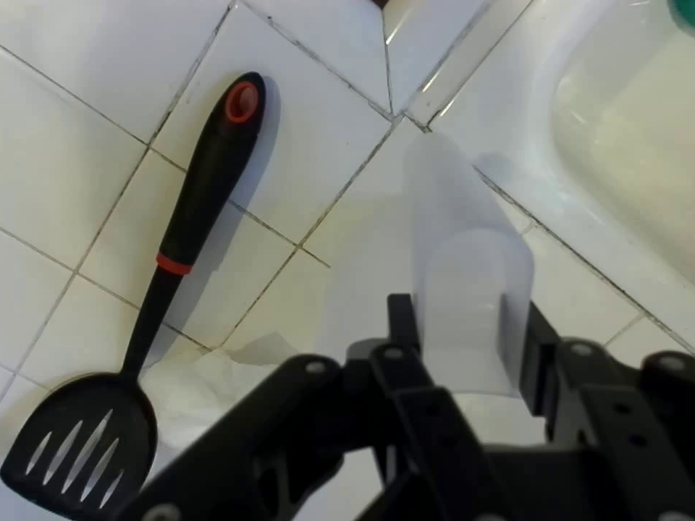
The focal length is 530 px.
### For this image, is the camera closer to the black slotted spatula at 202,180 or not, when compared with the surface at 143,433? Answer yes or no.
yes

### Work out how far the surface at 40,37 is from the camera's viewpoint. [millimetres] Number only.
304

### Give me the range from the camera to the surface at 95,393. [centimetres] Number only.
40.6

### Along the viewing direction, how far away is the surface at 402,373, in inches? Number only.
4.6

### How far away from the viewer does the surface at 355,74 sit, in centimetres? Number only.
30.3

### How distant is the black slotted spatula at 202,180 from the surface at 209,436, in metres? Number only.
0.237

